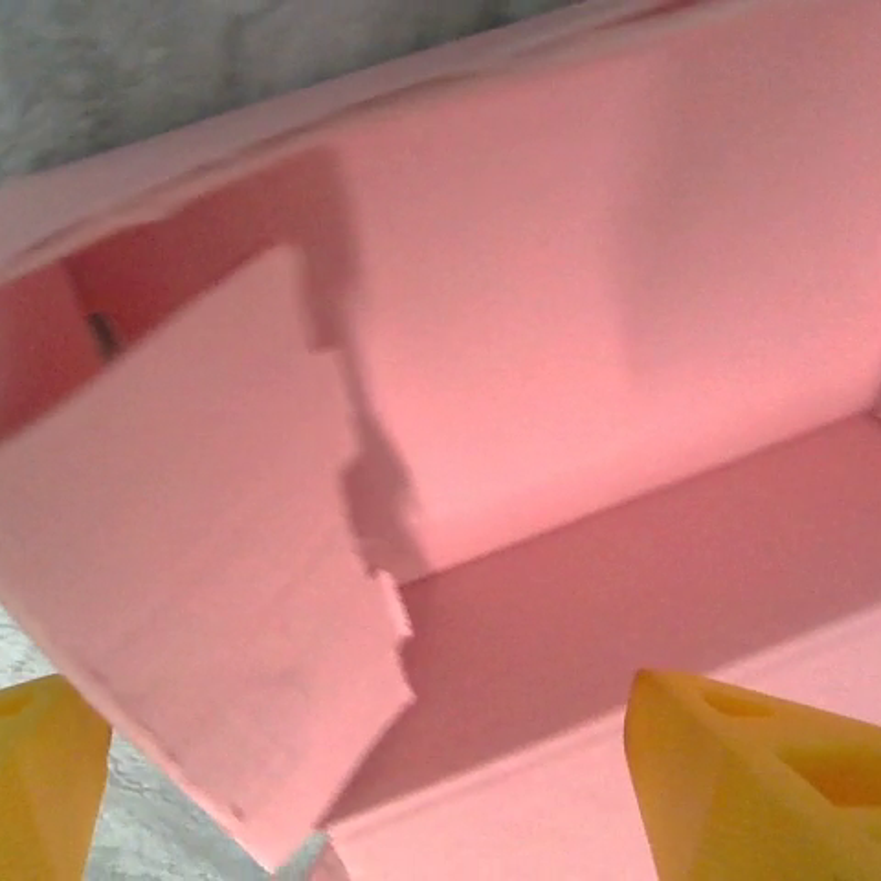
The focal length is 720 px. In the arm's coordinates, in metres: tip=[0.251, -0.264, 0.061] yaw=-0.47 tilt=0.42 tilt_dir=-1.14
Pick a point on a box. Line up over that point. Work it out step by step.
Box: at (384, 408)
Where the gripper would land: (333, 631)
Error right in the image ≈ 0.018 m
Error up in the image ≈ 0.016 m
Image right, in the arm's axes = (cos(yaw), sin(yaw)) = (cos(-0.47), sin(-0.47)) = (0.892, -0.453)
Image up, in the arm's axes = (-sin(yaw), cos(yaw)) = (0.453, 0.892)
Move = error right × image right + error up × image up = 0.018 × (0.892, -0.453) + 0.016 × (0.453, 0.892) = (0.023, 0.006) m
Target = tip + move = (0.251, -0.264) + (0.023, 0.006) = (0.274, -0.258) m
Length of the move = √(0.023² + 0.006²) = 0.024 m
Lined up before moving (within 0.02 m)? 0.024 ≥ 0.02, so no
